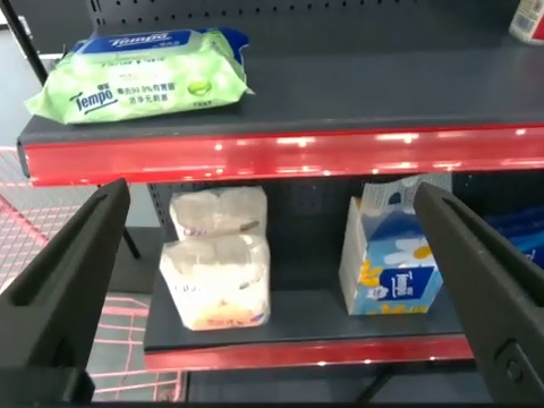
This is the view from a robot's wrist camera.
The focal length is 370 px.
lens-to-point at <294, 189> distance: 781 millimetres
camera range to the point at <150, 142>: 338 millimetres
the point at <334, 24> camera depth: 509 millimetres
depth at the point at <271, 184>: 769 millimetres
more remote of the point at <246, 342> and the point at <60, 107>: the point at <246, 342>
